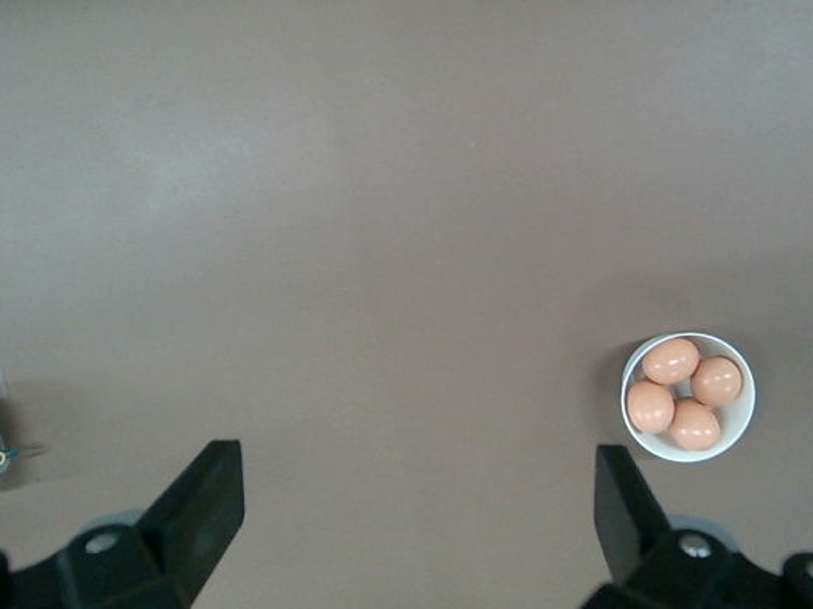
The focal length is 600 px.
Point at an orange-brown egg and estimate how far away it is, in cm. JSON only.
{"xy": [669, 364], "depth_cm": 53.0}
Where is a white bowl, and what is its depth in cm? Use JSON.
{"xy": [734, 415], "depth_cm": 54.4}
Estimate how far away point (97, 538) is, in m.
0.108
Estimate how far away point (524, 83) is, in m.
0.555
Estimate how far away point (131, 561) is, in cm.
10.1
